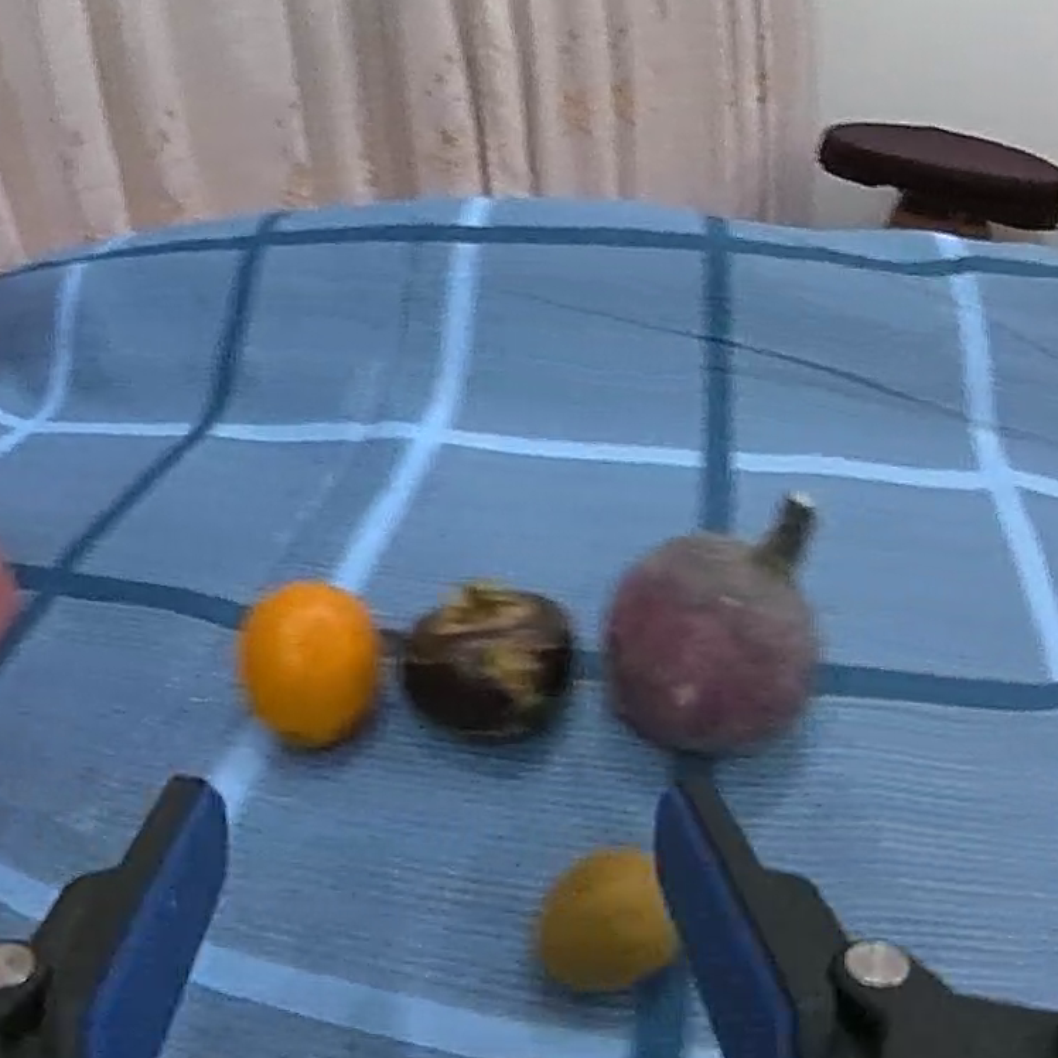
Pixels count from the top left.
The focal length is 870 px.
Measured in 3D, the distance from the orange near (x=306, y=638) to the purple round fruit near (x=707, y=632) is 3.6 inches.
To grasp the orange near (x=306, y=638), the gripper must open about 1.3 inches.
Weighing the small brownish-yellow fruit near (x=604, y=927) against the orange near (x=306, y=638) for camera distance, the nearer is the small brownish-yellow fruit.
The purple round fruit near (x=707, y=632) appears at a camera distance of 6.7 inches.
